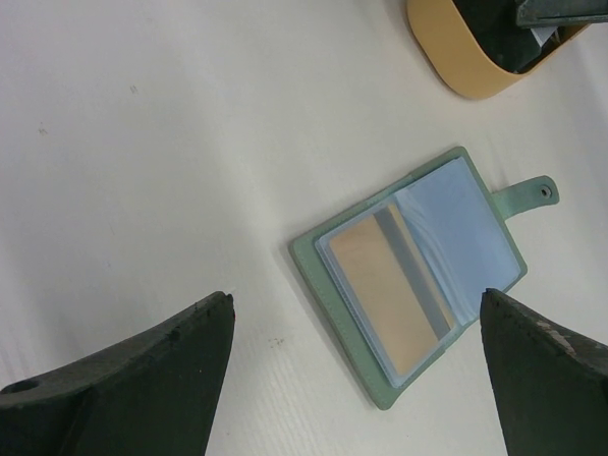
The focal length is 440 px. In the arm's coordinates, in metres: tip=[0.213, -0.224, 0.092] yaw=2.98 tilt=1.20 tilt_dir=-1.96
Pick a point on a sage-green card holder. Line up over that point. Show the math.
Sage-green card holder: at (400, 262)
Where the gripper would land: (272, 321)
Gap right in the picture ≈ 0.073 m
Gap up in the picture ≈ 0.035 m
Picture right, in the arm's axes = (cos(yaw), sin(yaw)) = (cos(2.98), sin(2.98)) = (-0.987, 0.161)
Picture up, in the arm's axes = (-sin(yaw), cos(yaw)) = (-0.161, -0.987)
Move = gap right · picture right + gap up · picture up = 0.073 · (-0.987, 0.161) + 0.035 · (-0.161, -0.987) = (-0.078, -0.023) m
Goal = tip + move = (0.213, -0.224) + (-0.078, -0.023) = (0.135, -0.247) m
Length of the move = √((-0.078)² + (-0.023)²) = 0.081 m
Lined up to begin with (within 0.02 m)? 0.081 ≥ 0.02, so no
